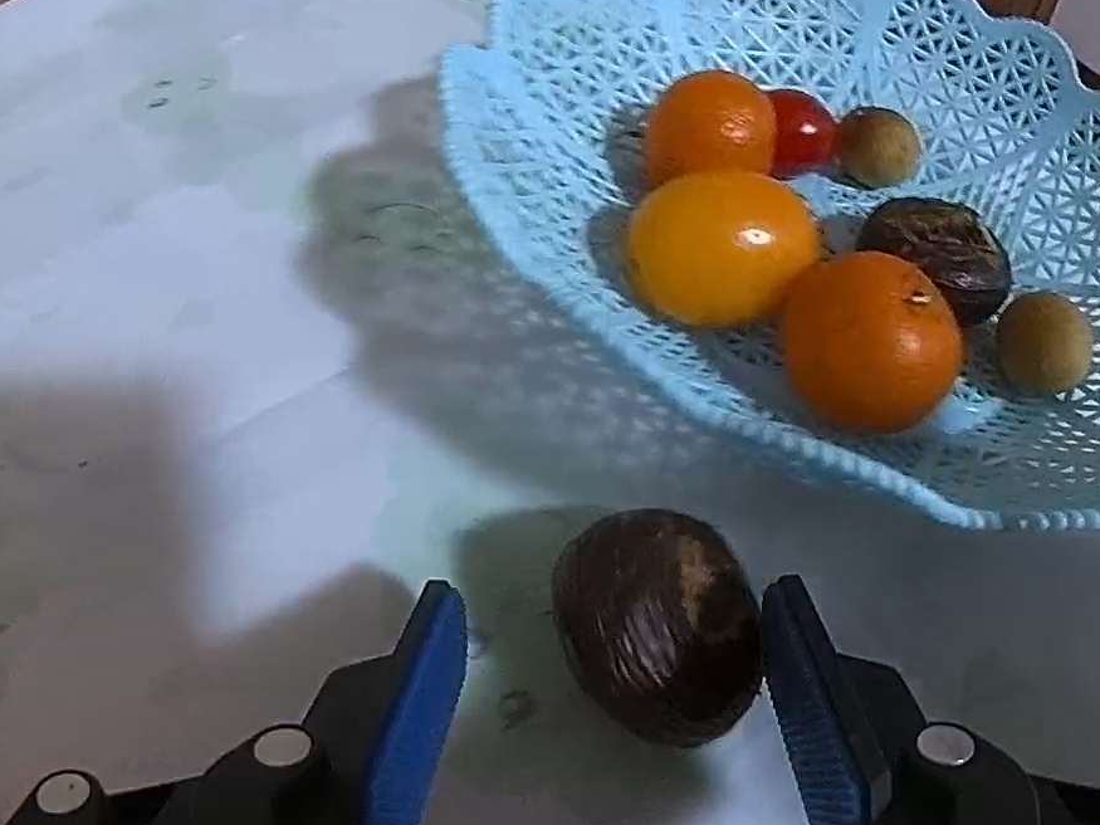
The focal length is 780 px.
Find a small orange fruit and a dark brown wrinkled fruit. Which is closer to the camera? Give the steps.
Small orange fruit: at (869, 333), depth: about 14.8 cm
Dark brown wrinkled fruit: at (653, 600), depth: about 11.2 cm
Compare the depths: 11.2 < 14.8
Closer to the camera: dark brown wrinkled fruit
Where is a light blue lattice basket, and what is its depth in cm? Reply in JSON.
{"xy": [1093, 203], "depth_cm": 20.3}
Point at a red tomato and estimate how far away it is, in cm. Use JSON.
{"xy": [806, 135], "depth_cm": 20.8}
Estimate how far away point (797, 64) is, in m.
0.234
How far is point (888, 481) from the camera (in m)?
0.101
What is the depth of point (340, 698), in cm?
8.6
